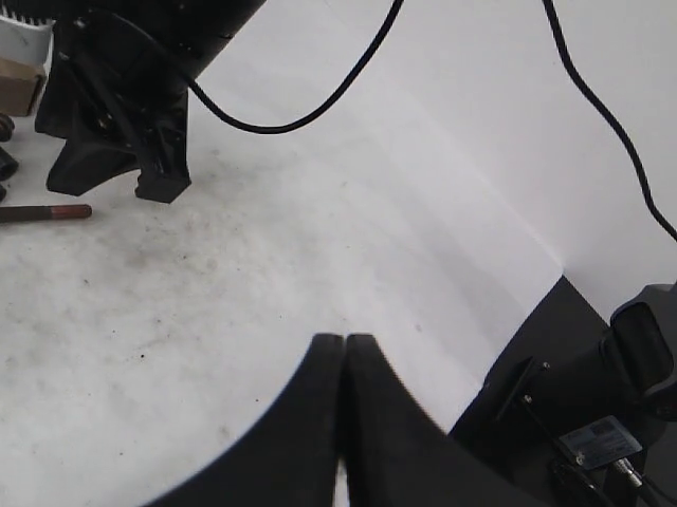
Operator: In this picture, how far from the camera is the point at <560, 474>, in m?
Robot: Depth: 0.467 m.
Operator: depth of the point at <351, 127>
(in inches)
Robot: Roughly 26.3 in from the viewpoint.
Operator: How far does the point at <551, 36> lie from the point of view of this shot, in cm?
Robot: The depth is 67.6 cm.
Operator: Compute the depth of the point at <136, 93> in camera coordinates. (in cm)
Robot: It's 27.2 cm away.
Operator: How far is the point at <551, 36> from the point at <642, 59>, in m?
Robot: That's roughly 0.113 m.
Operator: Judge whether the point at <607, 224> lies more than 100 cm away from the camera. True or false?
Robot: false
